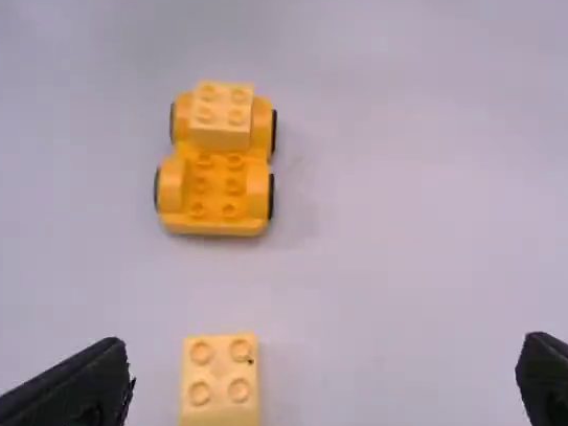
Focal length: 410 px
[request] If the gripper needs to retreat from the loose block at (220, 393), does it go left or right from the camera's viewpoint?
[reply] right
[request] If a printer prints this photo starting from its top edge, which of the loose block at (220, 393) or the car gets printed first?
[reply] the car
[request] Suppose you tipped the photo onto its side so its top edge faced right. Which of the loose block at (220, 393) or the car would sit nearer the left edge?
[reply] the loose block
